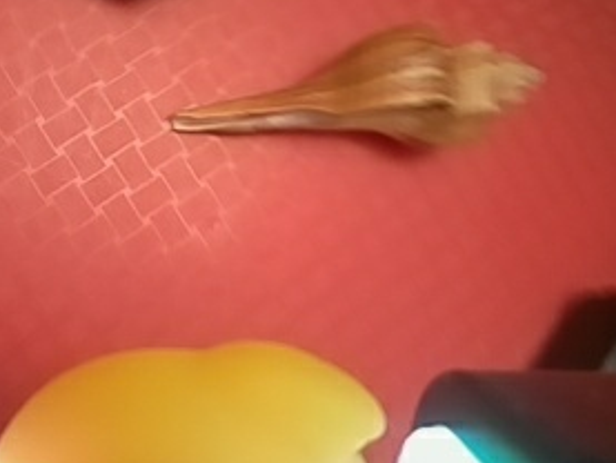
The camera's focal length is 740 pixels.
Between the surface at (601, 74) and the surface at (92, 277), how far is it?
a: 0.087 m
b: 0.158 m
b: 0.158 m

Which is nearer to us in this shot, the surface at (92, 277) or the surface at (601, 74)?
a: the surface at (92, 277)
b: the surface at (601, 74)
a: the surface at (92, 277)

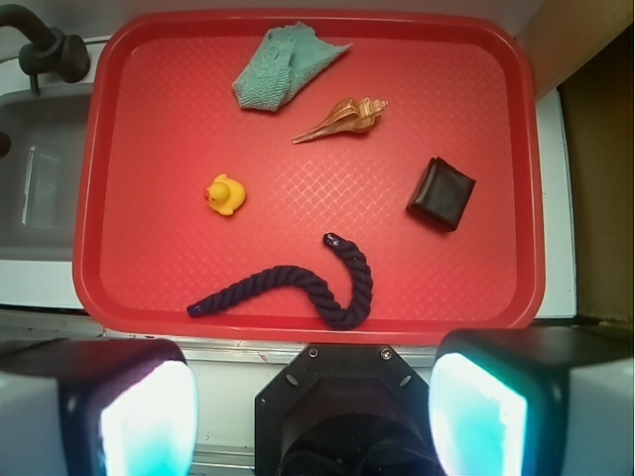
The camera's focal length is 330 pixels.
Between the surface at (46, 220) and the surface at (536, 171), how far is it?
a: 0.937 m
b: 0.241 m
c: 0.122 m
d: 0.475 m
d: 0.475 m

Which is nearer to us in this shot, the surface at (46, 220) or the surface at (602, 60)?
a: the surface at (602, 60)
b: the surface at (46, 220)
a: the surface at (602, 60)

